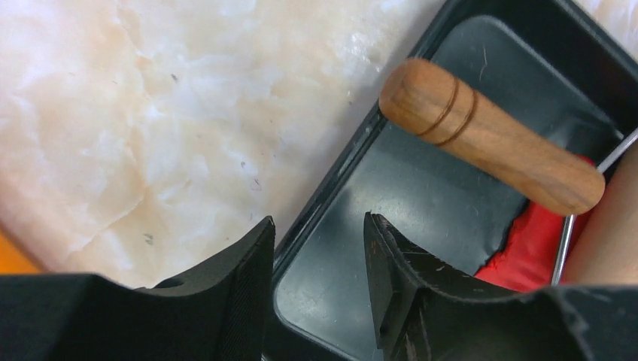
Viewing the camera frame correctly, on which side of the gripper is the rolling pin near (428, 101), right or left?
right
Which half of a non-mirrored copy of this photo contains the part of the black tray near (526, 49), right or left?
right
